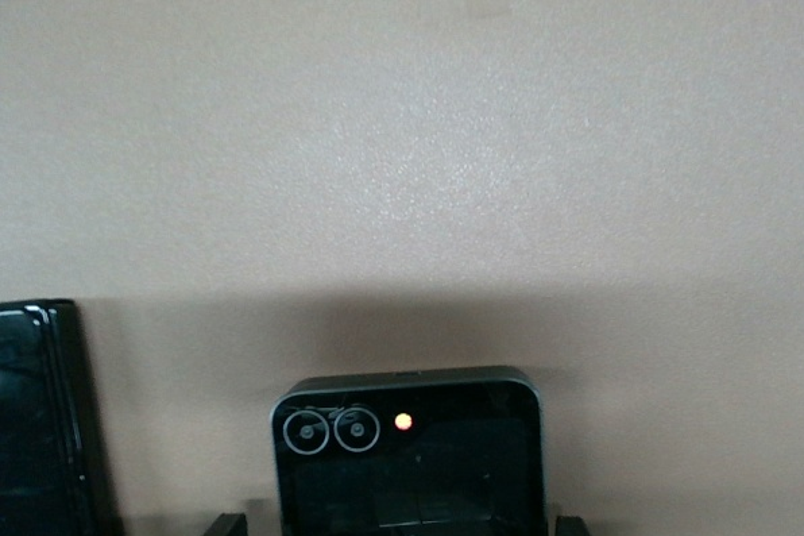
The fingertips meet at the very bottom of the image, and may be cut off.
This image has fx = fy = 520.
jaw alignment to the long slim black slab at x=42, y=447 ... 0.096 m to the left / 0.033 m up
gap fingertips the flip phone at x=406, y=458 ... 0.043 m
